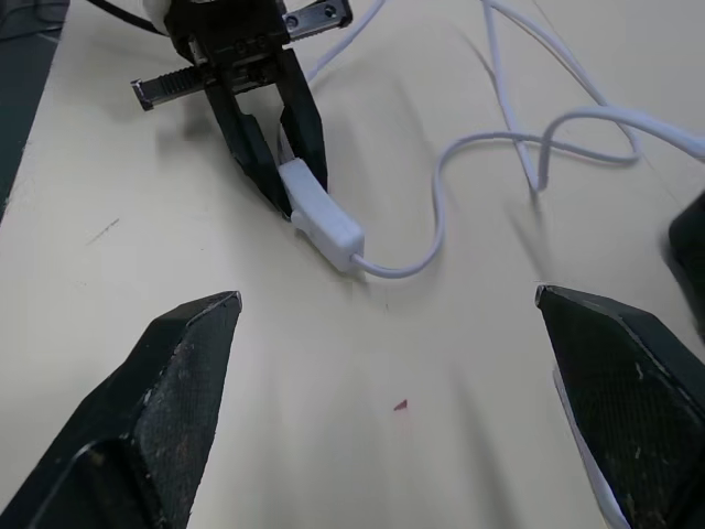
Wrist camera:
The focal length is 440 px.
What's the camera depth reading for point (x=502, y=78) (centimetres)? -> 31.0 centimeters
Next, the distance between point (x=194, y=140) and point (x=416, y=392). Measure in centimetres. -> 17.0 centimeters
i need the depth for point (x=241, y=85)
Measure in centimetres. -> 21.6 centimeters
